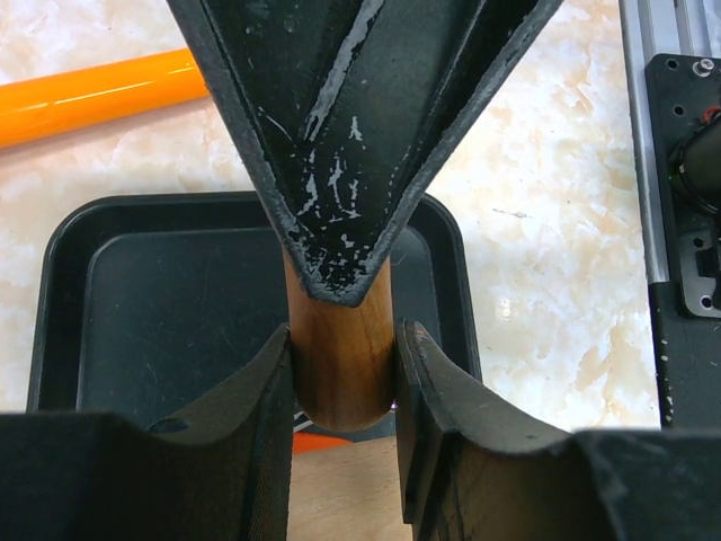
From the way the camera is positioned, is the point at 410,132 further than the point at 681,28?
No

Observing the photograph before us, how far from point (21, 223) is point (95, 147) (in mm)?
67

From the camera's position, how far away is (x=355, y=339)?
4.65 inches

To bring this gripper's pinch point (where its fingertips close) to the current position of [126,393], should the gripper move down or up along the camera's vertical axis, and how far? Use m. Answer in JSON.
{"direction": "down", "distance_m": 0.051}

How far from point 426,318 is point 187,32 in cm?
25.3

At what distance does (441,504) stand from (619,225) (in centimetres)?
30.2

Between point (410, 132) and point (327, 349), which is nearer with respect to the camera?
point (410, 132)

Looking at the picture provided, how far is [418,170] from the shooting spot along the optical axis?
8.6cm

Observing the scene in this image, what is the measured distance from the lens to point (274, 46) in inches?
2.88

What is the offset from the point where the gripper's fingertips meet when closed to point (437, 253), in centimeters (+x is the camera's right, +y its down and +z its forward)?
(5.1, -3.0, 15.9)

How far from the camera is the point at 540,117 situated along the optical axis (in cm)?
35.2

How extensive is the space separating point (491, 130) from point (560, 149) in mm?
51

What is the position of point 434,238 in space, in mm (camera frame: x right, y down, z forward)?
(47, -20, 309)

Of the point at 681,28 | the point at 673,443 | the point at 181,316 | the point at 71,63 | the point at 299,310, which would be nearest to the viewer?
the point at 673,443

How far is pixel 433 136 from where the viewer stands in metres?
0.084

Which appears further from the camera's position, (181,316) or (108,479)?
(181,316)

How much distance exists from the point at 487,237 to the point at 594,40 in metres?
0.192

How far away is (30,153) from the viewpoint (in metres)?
0.314

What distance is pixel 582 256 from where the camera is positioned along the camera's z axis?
12.73 inches

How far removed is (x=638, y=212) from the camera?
0.336 meters

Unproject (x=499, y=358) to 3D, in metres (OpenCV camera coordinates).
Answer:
(0.085, 0.054, 0.300)

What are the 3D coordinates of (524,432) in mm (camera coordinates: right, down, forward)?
(24, 23, 70)

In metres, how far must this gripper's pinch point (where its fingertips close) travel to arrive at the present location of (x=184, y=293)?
0.179

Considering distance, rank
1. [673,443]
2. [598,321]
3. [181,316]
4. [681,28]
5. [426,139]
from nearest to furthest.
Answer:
1. [673,443]
2. [426,139]
3. [181,316]
4. [598,321]
5. [681,28]

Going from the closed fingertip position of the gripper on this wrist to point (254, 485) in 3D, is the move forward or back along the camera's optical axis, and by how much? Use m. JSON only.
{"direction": "back", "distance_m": 0.071}

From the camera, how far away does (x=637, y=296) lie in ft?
1.043
